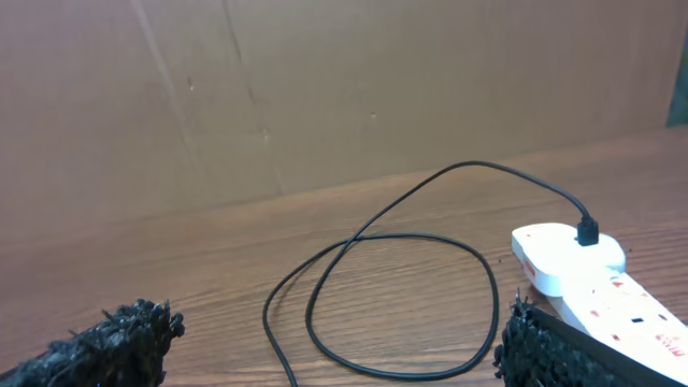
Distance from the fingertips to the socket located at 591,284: 27 cm.
